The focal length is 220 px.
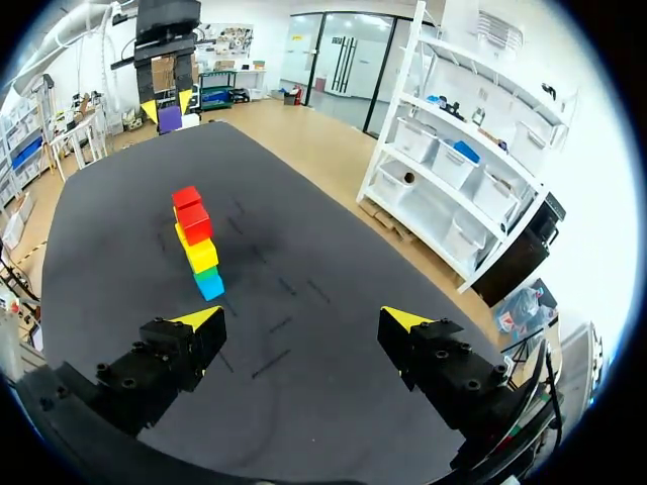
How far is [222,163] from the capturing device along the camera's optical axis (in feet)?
1.621

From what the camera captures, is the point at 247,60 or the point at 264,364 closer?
the point at 264,364

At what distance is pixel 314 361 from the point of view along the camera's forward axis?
0.757 feet

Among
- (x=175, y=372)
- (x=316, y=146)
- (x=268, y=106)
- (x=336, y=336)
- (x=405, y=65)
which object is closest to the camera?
(x=175, y=372)

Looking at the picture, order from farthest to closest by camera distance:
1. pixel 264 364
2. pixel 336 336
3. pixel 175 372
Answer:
pixel 336 336 > pixel 264 364 > pixel 175 372

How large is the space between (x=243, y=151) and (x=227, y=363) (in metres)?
0.531

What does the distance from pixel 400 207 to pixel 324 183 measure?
2.292 feet

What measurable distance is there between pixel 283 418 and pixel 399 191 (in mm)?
1514

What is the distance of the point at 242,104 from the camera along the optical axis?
3188mm

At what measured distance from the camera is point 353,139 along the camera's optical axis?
2.742 m

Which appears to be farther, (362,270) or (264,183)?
(264,183)

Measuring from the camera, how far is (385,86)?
240.5 centimetres

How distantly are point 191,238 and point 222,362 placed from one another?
149 millimetres

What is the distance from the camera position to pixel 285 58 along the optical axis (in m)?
3.027

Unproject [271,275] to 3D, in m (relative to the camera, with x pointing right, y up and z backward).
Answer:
(-0.056, -0.058, -0.306)

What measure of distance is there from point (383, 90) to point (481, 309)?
9.888ft

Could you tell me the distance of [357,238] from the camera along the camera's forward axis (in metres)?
0.391

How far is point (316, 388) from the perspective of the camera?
0.676 feet

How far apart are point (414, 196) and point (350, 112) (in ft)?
7.534

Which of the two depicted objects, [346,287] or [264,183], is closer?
[346,287]

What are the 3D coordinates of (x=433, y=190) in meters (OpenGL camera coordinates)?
(1.057, 0.389, -1.591)

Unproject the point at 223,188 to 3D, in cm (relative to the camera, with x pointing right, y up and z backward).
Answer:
(-18.4, 10.1, -42.5)

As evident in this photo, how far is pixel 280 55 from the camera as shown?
2773 mm
